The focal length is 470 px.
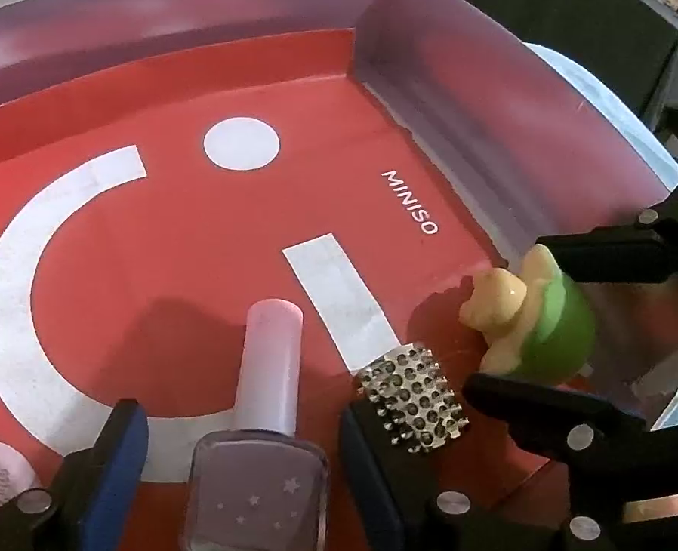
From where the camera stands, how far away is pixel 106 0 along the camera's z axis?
0.481 ft

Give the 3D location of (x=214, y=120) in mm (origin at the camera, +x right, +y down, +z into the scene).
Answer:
(-53, -70, 194)

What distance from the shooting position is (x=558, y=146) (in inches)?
6.97

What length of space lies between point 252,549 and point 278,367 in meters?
0.050

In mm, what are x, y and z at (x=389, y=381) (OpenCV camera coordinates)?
(14, 28, 123)

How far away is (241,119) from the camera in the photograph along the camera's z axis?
19.8 centimetres

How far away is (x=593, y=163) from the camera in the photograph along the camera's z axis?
0.165 metres

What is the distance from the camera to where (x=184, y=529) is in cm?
9.2

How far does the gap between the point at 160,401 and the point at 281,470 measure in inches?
1.82

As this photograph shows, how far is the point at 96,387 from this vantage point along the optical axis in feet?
0.402

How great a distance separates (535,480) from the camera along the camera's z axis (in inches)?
5.43

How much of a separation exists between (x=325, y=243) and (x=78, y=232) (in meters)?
0.092

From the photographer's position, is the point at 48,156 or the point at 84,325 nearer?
the point at 84,325

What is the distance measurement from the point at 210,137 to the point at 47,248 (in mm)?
83

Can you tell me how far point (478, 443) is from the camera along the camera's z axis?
14.1 cm

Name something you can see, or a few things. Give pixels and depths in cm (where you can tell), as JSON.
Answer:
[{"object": "red-floored cardboard tray", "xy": [107, 38], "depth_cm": 15.9}, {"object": "lilac glass nail-polish bottle", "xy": [255, 490]}]

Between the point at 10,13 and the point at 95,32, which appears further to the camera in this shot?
the point at 95,32

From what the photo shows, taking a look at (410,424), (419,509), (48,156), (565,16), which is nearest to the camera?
(419,509)
